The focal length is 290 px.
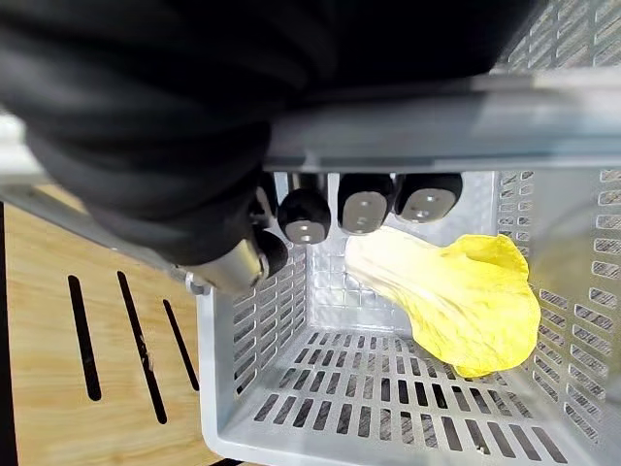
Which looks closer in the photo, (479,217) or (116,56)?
(116,56)

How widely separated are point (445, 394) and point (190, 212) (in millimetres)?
273

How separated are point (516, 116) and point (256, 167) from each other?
0.053m

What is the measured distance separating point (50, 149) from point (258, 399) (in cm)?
24.8

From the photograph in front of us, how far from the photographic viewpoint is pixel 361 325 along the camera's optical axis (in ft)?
1.202

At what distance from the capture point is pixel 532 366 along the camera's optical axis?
248 millimetres

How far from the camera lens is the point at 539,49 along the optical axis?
0.221 m

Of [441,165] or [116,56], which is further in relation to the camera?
[441,165]

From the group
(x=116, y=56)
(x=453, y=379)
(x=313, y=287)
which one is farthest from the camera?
(x=313, y=287)

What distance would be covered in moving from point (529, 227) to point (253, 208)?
0.885 ft

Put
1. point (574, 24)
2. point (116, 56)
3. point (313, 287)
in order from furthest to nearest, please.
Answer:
1. point (313, 287)
2. point (574, 24)
3. point (116, 56)

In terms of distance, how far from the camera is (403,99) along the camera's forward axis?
0.059 m

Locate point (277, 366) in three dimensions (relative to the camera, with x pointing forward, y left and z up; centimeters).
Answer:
(28.8, 2.4, -12.0)

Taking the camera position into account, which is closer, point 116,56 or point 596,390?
point 116,56

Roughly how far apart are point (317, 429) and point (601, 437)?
0.597ft

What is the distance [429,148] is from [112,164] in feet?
0.194

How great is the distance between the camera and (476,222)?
30.8 centimetres

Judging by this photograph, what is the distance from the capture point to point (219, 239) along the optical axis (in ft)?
0.232

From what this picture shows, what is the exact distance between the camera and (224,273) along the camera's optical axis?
8.5cm

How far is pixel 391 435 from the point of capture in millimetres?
213

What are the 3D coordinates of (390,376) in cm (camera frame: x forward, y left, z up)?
(27.2, -8.1, -12.2)

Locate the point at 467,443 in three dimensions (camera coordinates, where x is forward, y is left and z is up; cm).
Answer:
(20.6, -11.7, -14.1)

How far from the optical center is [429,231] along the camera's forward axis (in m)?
0.323
